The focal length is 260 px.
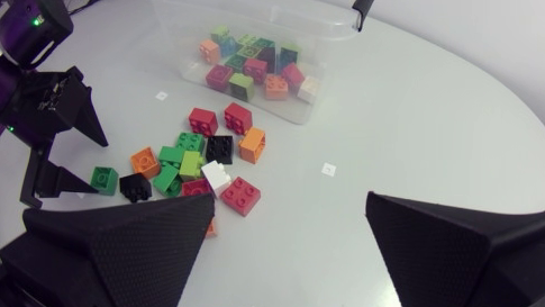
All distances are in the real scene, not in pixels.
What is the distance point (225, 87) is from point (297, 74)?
137 millimetres

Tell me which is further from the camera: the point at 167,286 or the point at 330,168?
the point at 330,168

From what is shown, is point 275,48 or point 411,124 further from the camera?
point 411,124

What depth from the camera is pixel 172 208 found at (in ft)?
0.229

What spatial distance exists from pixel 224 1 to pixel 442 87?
0.435m

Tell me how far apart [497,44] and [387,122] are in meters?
0.441

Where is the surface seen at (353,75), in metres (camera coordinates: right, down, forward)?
(0.140, -0.135, 0.415)

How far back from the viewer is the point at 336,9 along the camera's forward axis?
330 mm

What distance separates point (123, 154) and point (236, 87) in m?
0.192

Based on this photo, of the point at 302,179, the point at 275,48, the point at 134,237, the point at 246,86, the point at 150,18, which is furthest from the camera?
the point at 150,18

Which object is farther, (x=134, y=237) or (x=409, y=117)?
(x=409, y=117)

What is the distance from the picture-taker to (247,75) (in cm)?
31.4

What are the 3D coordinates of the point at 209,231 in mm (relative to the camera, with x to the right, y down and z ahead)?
(-67, 82, 255)

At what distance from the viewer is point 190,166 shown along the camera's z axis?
0.925ft

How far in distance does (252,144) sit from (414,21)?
529 mm

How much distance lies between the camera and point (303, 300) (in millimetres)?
236

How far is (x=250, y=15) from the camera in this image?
0.214m

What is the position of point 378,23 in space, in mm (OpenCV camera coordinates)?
(256, -319, 530)

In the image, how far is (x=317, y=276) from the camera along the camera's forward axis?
9.87 inches

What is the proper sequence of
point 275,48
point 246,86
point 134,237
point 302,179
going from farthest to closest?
point 246,86
point 302,179
point 275,48
point 134,237

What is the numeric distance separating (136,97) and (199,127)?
15.4 centimetres

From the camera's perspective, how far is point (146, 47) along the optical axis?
0.455 m

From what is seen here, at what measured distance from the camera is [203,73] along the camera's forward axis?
35.9 centimetres
